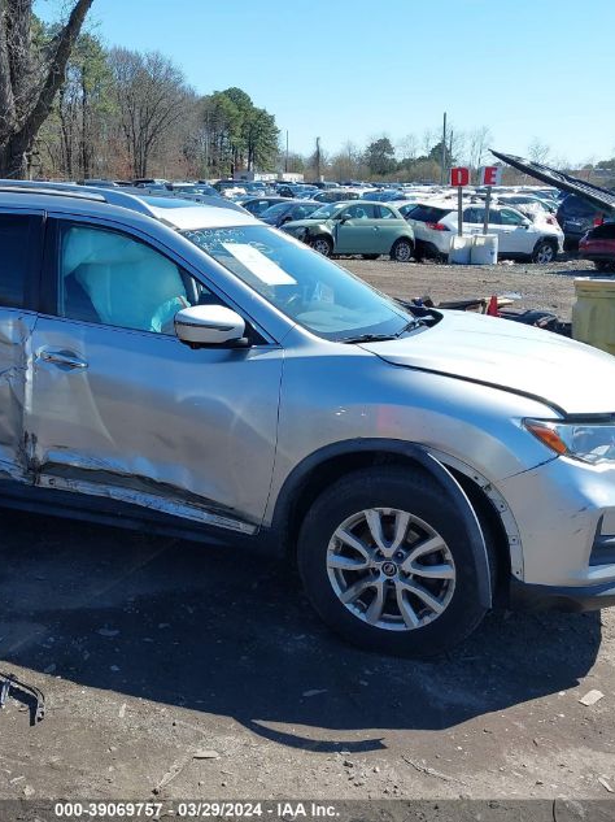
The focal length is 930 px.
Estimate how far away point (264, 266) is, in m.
4.55
